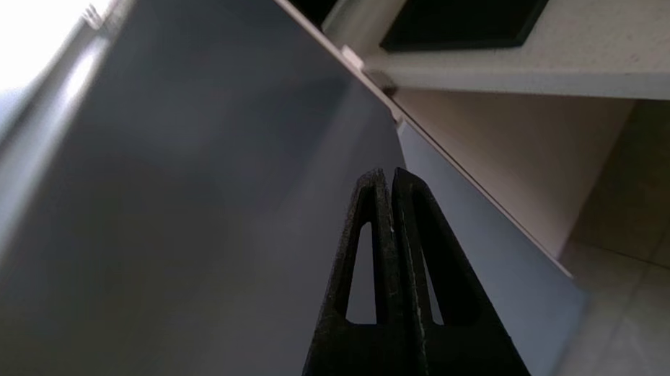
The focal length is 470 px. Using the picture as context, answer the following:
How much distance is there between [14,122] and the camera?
0.459 m

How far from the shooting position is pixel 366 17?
2.482 feet

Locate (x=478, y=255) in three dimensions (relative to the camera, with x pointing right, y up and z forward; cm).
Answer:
(25.6, -12.0, 81.5)

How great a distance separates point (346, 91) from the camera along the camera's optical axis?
2.147 ft

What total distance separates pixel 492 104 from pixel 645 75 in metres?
0.492

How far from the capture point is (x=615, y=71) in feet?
1.330

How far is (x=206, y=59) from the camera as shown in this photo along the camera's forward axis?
55.1 cm

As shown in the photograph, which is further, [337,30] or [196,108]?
[337,30]

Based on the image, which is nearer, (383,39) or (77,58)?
(77,58)

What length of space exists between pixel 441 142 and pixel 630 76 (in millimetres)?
425

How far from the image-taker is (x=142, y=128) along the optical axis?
0.520 m

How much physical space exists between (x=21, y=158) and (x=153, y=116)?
0.435 ft

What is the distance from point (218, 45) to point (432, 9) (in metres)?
0.309

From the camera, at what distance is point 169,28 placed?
1.713 ft

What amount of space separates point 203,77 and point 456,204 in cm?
45.3

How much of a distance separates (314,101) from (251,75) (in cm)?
9.4

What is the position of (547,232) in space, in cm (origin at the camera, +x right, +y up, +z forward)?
(48.1, -10.1, 103.1)

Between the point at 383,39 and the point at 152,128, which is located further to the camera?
the point at 383,39

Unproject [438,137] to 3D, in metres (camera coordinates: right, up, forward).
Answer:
(0.182, 0.089, 0.809)

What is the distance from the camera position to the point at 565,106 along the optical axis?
1.001 meters

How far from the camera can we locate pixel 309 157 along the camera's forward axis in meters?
0.633
